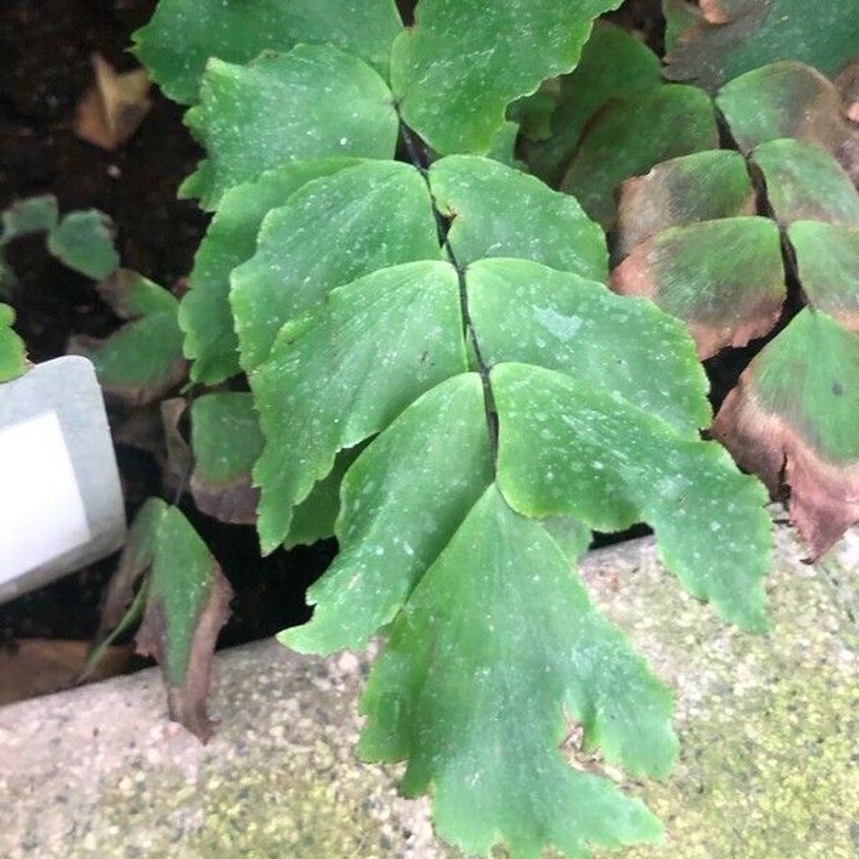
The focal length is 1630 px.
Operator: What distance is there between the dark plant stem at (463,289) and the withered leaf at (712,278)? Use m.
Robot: around 0.050 metres
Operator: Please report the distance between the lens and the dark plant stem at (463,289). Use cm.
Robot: around 28.5 centimetres
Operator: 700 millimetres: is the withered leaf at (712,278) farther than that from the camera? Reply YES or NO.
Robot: NO
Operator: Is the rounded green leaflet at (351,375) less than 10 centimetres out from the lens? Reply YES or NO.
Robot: NO
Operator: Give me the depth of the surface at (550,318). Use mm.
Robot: around 285 millimetres
